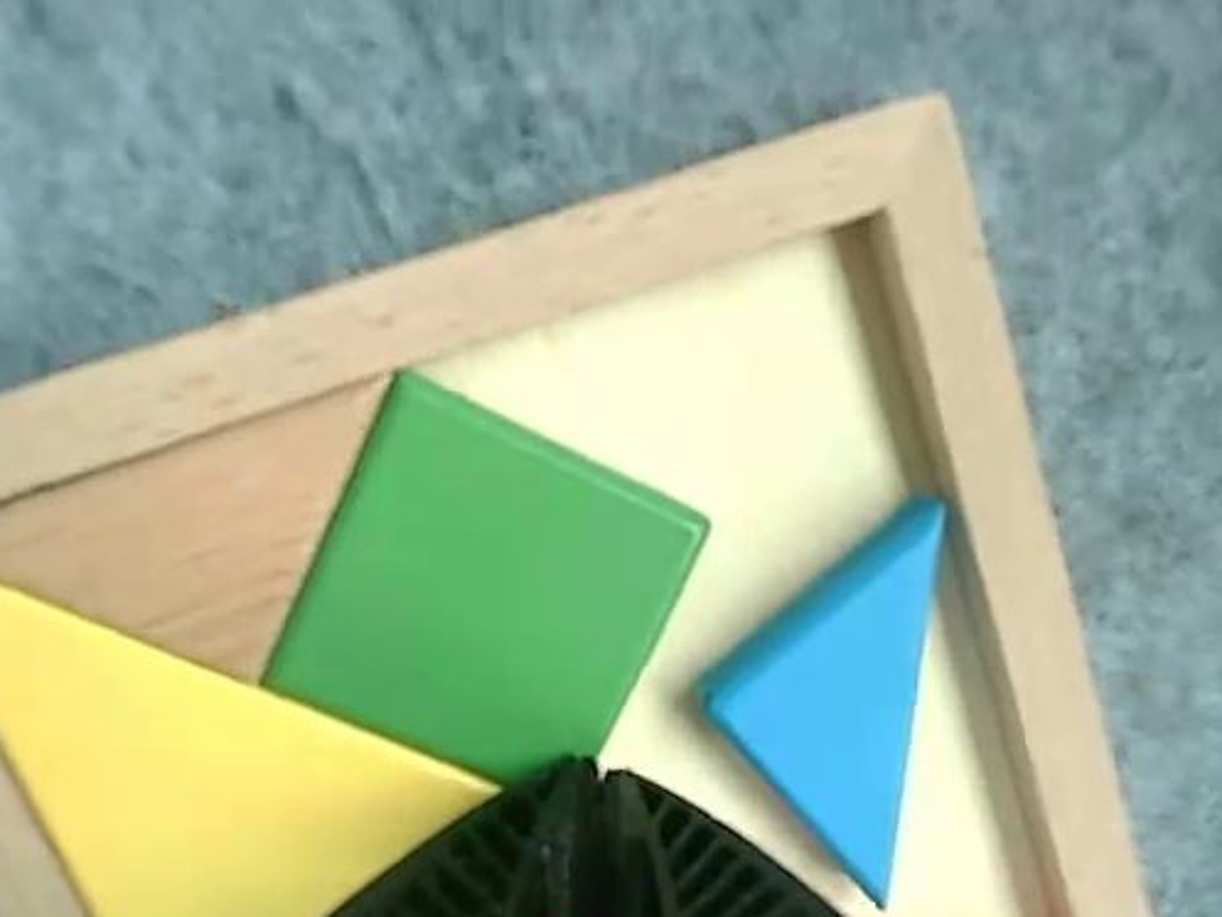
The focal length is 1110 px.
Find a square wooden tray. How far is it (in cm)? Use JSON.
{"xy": [419, 293], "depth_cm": 10.8}
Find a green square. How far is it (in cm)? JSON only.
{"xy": [488, 588], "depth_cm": 11.3}
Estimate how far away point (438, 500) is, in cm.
11.0
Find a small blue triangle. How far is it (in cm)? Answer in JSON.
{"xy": [849, 687], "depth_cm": 12.1}
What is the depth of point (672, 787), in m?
0.129
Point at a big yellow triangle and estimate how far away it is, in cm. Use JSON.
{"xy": [173, 810], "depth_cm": 11.3}
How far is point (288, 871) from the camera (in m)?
0.117
